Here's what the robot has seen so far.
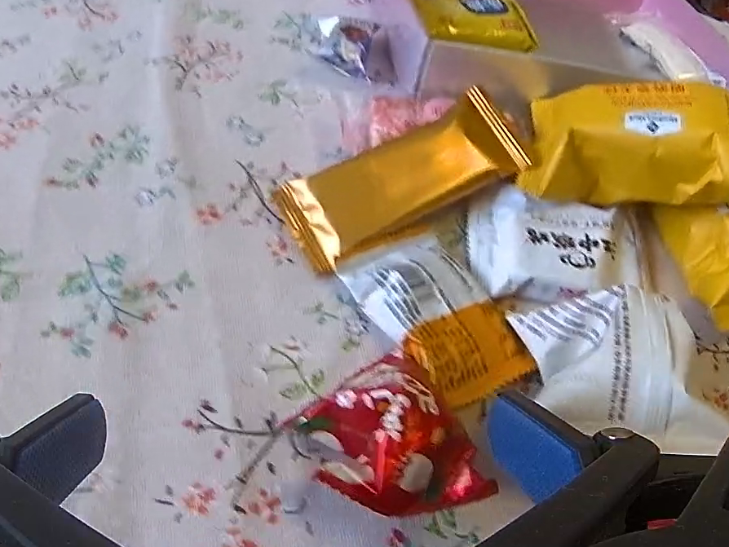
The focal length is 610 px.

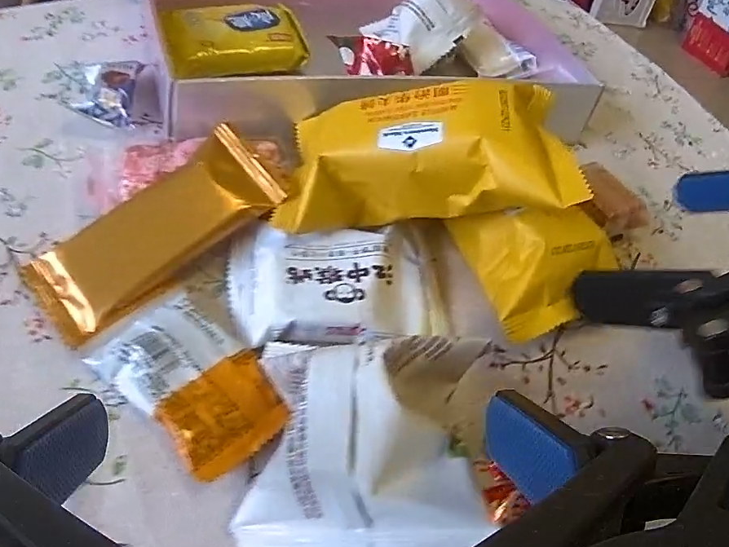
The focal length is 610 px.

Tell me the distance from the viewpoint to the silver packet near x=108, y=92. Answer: 11.6 inches
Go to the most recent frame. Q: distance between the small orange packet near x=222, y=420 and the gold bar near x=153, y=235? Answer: 3.1 inches
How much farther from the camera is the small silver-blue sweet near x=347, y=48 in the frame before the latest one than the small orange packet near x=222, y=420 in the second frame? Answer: 4.7 inches
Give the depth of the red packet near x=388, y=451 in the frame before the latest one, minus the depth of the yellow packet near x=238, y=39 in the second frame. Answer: -6.8 inches
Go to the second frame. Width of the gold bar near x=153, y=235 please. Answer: 1.4 inches
